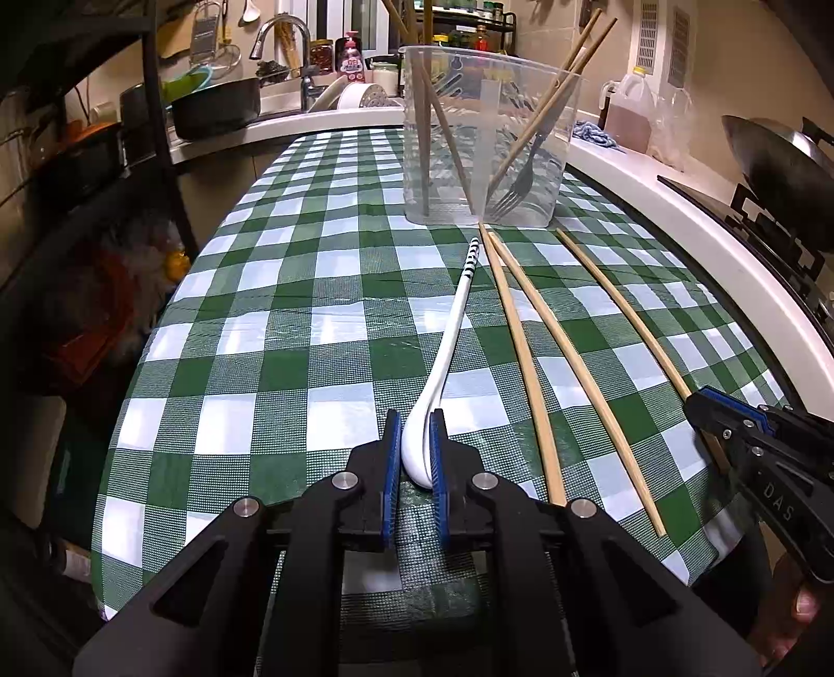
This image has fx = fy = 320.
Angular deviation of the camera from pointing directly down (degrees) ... 43
